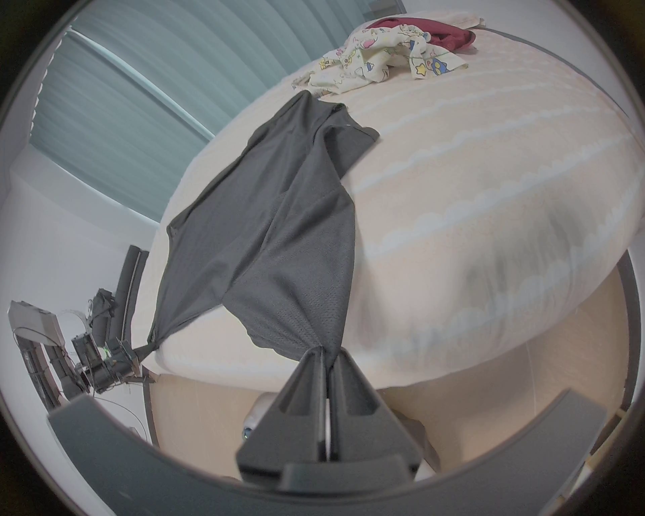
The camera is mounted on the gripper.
Is the camera more than 50cm away from point (252, 253)?
no
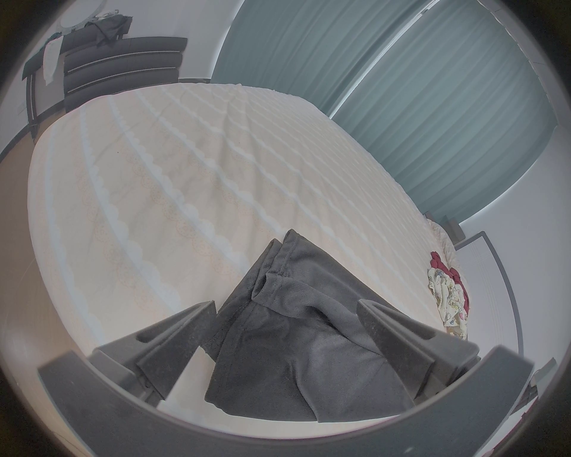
Is the camera more than 20cm away from point (157, 230)?
no
